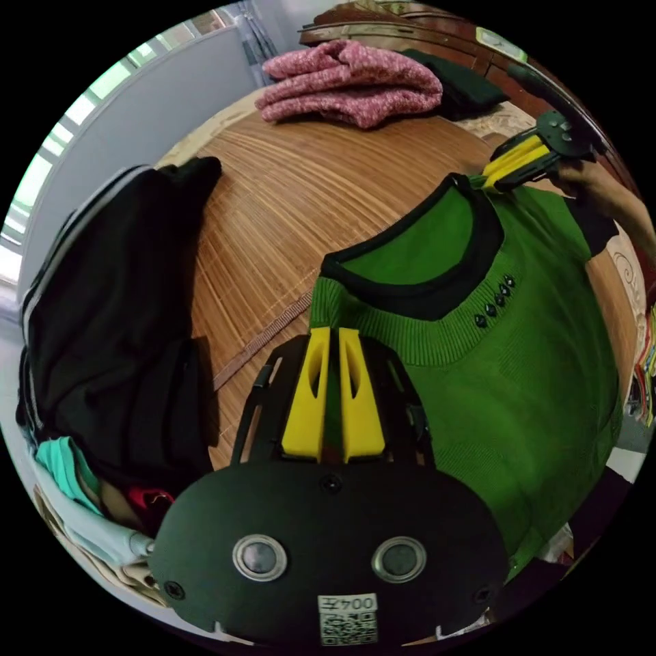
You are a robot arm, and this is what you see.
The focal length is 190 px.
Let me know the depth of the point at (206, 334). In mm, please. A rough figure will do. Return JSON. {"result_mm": 203}
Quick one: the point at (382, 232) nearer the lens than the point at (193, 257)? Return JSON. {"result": true}
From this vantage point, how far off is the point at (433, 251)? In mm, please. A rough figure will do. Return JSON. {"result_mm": 170}
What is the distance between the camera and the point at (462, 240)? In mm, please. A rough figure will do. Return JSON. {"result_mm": 166}
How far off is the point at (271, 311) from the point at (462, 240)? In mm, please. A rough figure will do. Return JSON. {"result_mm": 221}
